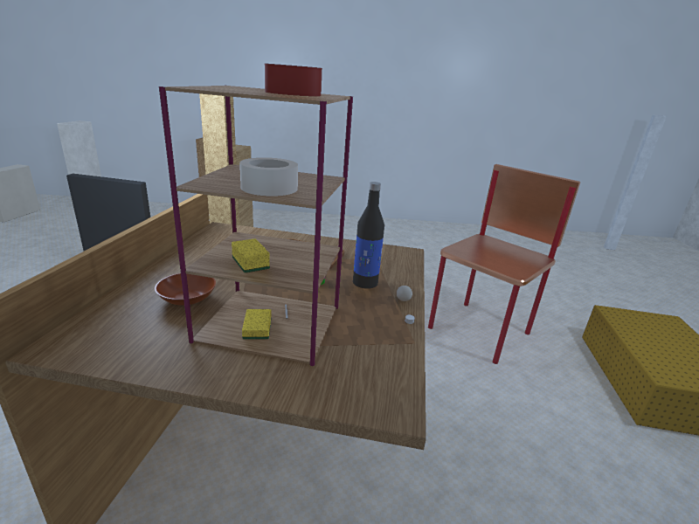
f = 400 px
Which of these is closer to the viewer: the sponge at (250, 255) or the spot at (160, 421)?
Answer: The sponge at (250, 255)
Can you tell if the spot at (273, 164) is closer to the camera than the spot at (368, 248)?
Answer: Yes
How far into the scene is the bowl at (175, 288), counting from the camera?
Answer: 106.4 cm
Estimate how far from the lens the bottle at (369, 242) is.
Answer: 110.3 cm
